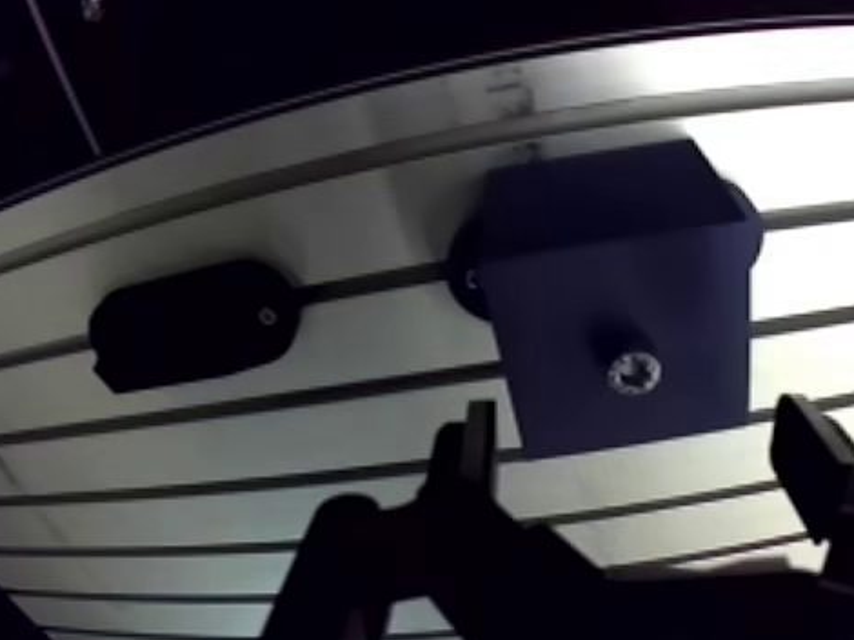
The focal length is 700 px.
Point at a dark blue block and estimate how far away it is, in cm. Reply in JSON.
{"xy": [622, 268], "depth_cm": 18.6}
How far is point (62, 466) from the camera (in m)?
0.333
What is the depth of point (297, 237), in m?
0.256
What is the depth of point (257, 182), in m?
0.249
